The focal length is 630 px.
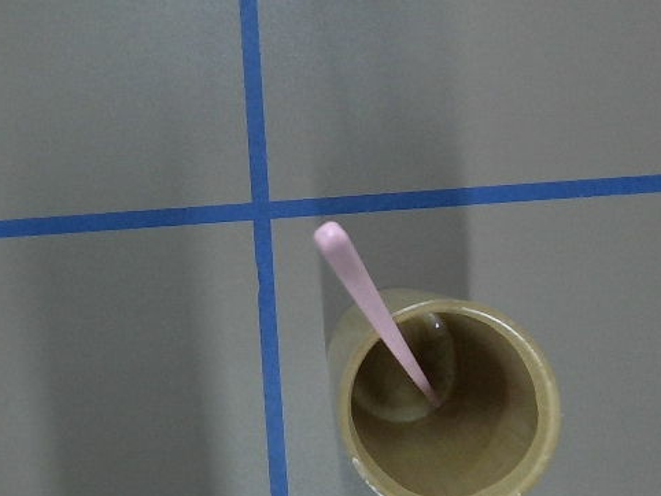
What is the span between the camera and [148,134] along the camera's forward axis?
35.5 centimetres

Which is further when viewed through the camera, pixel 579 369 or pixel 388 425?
pixel 579 369

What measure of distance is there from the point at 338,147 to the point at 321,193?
0.091 ft

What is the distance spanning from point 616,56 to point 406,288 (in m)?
0.175

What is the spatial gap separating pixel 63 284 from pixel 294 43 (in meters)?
0.189

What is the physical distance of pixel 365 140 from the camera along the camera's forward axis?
0.360 m

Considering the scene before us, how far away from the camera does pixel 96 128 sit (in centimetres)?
35.4

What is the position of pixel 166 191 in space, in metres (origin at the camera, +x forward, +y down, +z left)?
(0.355, -0.032, 0.093)

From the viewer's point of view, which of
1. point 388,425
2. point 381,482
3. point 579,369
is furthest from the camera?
point 579,369

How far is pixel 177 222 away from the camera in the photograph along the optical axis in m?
0.355

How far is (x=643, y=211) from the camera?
0.367 metres

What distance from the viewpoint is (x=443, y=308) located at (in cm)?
23.7

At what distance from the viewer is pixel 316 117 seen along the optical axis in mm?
359

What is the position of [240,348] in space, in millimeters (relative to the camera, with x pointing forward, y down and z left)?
(356, 57, 51)

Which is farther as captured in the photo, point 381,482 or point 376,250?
point 376,250

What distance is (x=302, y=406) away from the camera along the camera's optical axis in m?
0.357

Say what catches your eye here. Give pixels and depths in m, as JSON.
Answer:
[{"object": "tan cup", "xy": [442, 407], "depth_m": 0.343}]

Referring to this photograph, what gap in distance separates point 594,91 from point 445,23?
0.092 meters
